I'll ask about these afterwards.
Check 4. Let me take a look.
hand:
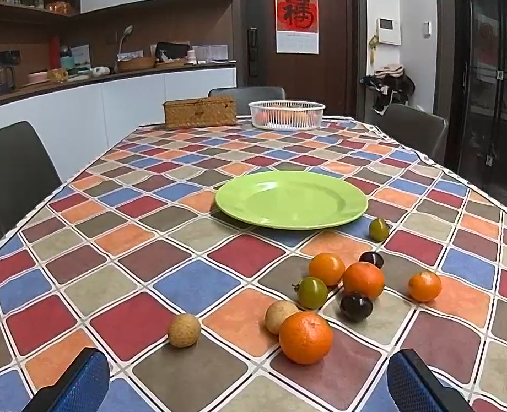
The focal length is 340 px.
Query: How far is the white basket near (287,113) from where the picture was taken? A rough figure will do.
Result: 103 cm
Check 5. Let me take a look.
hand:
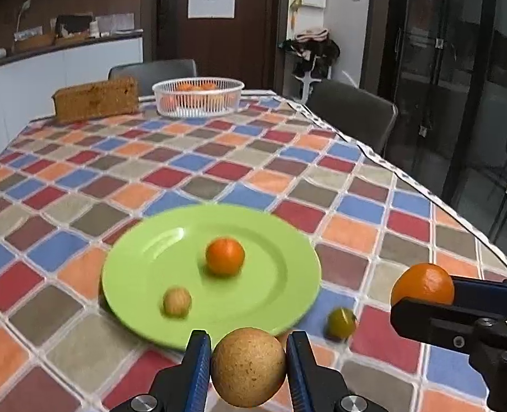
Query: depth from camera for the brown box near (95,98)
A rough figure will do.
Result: 87 cm
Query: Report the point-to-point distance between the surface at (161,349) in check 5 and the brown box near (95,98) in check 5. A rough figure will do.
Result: 83 cm
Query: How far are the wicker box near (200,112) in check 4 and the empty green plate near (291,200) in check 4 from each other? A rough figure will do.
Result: 75 cm
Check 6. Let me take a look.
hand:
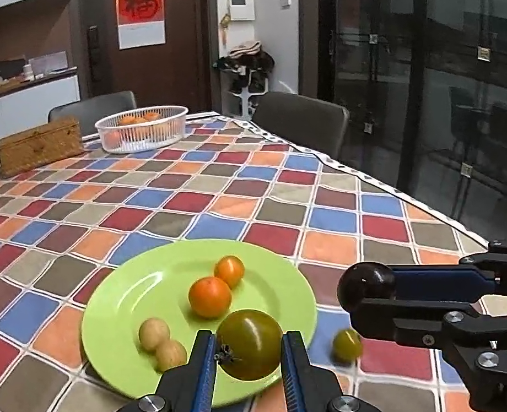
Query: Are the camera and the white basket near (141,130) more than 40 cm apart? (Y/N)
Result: Y
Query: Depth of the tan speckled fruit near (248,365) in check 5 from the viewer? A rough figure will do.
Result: 10 cm
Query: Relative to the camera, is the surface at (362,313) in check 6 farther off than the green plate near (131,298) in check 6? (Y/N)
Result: N
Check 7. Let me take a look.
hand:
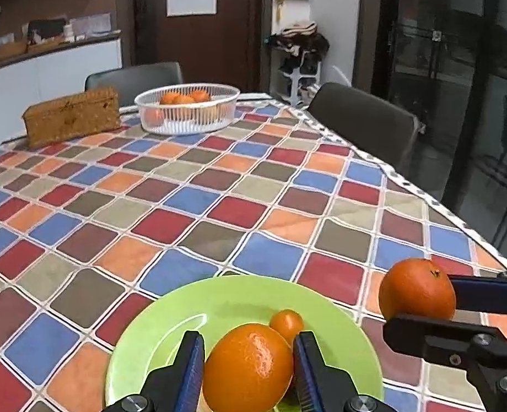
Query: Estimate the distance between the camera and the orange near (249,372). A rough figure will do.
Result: 11 cm
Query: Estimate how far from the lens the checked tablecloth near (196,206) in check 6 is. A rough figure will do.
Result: 52 cm
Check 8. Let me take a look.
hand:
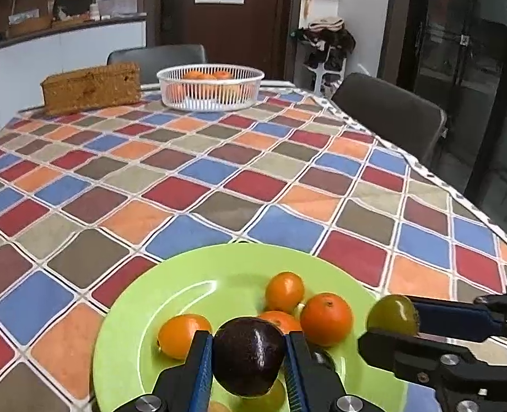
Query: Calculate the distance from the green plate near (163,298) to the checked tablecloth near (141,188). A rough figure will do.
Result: 21 cm
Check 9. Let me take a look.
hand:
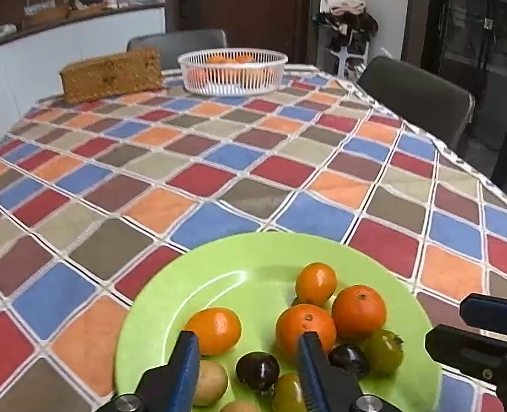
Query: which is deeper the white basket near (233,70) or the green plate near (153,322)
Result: The white basket
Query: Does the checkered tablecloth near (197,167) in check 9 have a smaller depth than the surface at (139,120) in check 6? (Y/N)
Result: Y
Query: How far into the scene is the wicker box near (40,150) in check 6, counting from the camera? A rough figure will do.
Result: 79 cm
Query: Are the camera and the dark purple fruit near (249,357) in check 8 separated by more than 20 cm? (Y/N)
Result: N
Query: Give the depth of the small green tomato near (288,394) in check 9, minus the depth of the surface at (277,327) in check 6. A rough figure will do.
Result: 4 cm
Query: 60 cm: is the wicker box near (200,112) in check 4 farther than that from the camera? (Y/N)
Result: Y
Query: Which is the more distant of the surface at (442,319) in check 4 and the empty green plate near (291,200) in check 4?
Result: The empty green plate near (291,200) in check 4
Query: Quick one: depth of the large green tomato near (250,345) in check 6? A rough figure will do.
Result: 11 cm
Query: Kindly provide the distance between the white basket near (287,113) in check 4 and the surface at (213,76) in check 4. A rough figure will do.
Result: 124 cm
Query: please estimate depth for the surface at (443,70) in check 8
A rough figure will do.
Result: 144 cm
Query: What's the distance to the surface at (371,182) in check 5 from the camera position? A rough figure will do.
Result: 57 cm
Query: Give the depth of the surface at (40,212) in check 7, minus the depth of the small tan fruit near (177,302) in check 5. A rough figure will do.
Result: 19 cm
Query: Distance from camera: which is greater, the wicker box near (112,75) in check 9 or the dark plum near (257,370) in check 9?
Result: The wicker box
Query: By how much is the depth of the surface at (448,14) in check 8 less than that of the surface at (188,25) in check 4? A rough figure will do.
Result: 84 cm
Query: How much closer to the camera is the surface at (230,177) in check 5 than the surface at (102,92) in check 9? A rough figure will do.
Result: 20 cm
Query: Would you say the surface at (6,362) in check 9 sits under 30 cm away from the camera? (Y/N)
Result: Y
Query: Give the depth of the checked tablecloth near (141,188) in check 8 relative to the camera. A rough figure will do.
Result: 42 cm
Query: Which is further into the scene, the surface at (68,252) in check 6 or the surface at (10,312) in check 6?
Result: The surface at (68,252) in check 6
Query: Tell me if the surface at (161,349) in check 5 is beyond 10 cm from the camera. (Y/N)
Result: Y
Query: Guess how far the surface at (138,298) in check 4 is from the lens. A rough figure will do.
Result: 31 cm
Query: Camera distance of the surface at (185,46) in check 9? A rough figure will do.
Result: 108 cm
